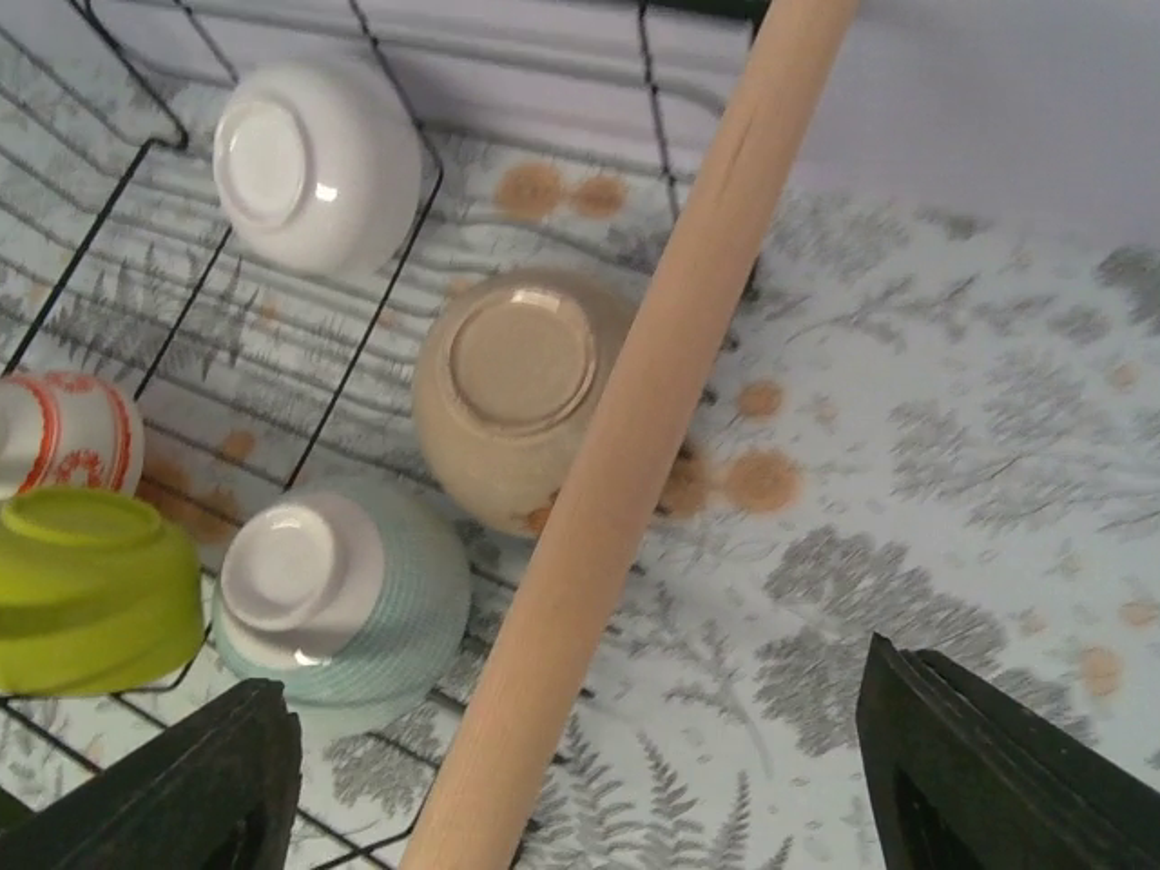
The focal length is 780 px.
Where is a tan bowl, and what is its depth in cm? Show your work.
Pixel: (521, 345)
Edges: (456, 501), (554, 271)
Apparent size = √((554 − 456)² + (501 − 271)²) = 250 px
Real size ≈ 9.9 cm
Depth = focal length × real size ÷ apparent size = 780 × 9.9 ÷ 250 = 30.9 cm
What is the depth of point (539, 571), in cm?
14.8
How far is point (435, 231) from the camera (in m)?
0.432
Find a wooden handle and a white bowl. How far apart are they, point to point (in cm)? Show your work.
Wooden handle: at (484, 796), depth ≈ 13.7 cm
White bowl: at (318, 153), depth ≈ 35.4 cm
Difference in the image plane ≈ 21.7 cm
Depth difference = 35.4 − 13.7 = 21.7 cm
Straight-line distance = √(difference in the image plane² + depth difference²) = √(21.7² + 21.7²) = 30.7 cm
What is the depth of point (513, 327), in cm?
29.0
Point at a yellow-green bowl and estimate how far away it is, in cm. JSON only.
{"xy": [46, 608], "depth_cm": 28.6}
